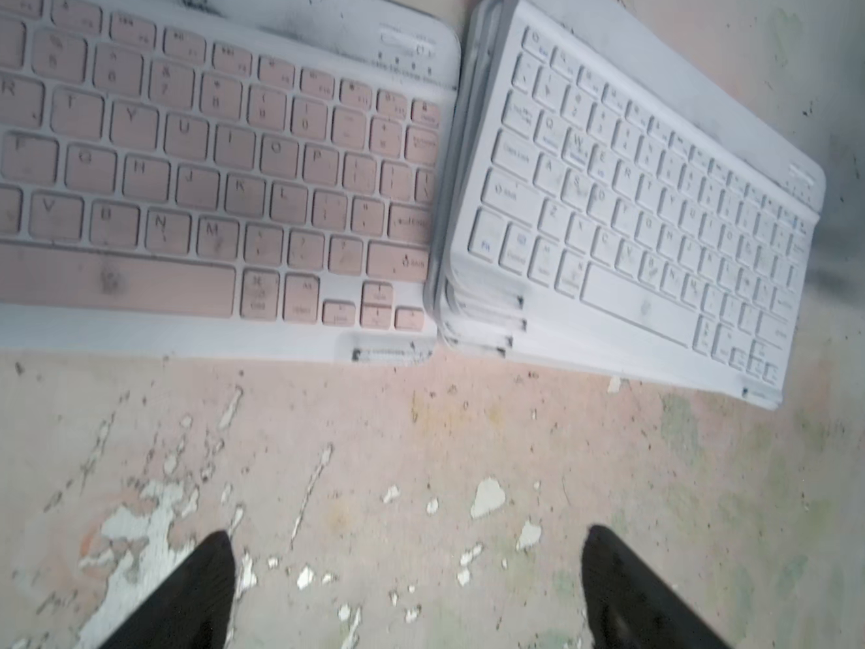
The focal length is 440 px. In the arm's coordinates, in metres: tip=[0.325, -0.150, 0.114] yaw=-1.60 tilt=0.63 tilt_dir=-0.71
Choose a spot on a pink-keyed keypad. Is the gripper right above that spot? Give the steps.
Pink-keyed keypad: at (120, 158)
Going straight down, the gripper lands at: (314, 403)
Gap right in the image ≈ -0.069 m
Gap up in the image ≈ 0.089 m
Image right, in the arm's axes = (cos(yaw), sin(yaw)) = (cos(-1.60), sin(-1.60)) = (-0.029, -1.000)
Image up, in the arm's axes = (-sin(yaw), cos(yaw)) = (1.000, -0.029)
Move = gap right * image right + gap up * image up = -0.069 * (-0.029, -1.000) + 0.089 * (1.000, -0.029) = (0.091, 0.066) m
Target = tip + move = (0.325, -0.150) + (0.091, 0.066) = (0.416, -0.084) m
Distance to move = sqrt(0.091^2 + 0.066^2) = 0.112 m
Lined up (within 0.02 m)? 0.112 >= 0.02, so no
